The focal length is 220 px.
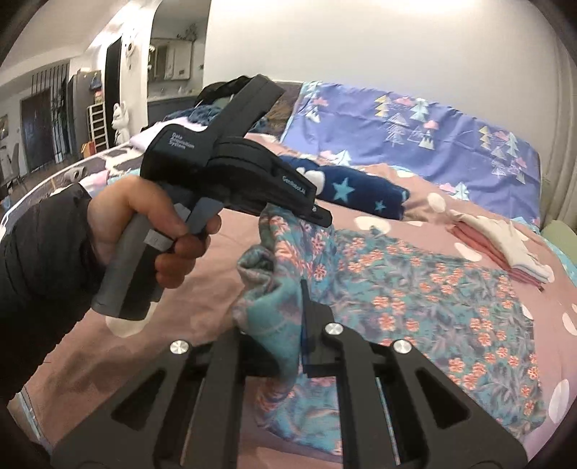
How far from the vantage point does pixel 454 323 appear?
7.38 inches

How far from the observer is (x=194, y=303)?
0.213 m

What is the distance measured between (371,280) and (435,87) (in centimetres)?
124.6

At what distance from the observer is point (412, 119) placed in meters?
0.871

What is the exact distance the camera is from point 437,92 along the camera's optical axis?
838 millimetres

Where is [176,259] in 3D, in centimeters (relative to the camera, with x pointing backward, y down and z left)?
(-13.3, 2.0, 7.4)

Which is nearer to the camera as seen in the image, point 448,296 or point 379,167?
point 448,296

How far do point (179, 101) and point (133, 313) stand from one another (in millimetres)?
3275

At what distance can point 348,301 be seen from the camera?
0.222m

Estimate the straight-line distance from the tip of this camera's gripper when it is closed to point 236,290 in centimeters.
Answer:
12.0

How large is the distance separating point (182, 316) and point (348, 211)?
1.134 feet

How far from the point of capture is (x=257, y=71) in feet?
4.222

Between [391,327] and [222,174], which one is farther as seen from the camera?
[391,327]

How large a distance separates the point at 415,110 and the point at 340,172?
0.770 metres

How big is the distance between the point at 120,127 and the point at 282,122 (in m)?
2.798

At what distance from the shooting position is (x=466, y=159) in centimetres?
78.2

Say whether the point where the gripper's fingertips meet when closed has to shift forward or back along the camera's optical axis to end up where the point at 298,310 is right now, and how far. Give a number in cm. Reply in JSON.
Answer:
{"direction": "back", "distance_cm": 3.7}

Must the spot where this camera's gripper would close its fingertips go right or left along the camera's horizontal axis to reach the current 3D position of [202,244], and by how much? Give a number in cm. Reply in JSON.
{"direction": "left", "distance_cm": 6.0}

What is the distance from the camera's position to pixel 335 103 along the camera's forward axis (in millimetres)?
1022

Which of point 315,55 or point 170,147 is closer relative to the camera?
point 170,147

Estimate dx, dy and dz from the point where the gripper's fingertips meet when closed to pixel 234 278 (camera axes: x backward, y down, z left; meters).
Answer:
(-0.117, 0.020, 0.064)

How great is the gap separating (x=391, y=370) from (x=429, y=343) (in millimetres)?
166

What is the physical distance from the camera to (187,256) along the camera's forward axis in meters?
0.136

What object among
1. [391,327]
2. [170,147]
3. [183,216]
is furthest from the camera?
[391,327]

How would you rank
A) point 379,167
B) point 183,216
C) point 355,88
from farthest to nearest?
point 355,88 > point 379,167 > point 183,216

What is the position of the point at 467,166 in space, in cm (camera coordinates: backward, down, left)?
(-78.2, -30.6, -86.6)

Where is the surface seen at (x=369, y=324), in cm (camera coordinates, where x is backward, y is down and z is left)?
(-19.7, 9.5, -8.0)
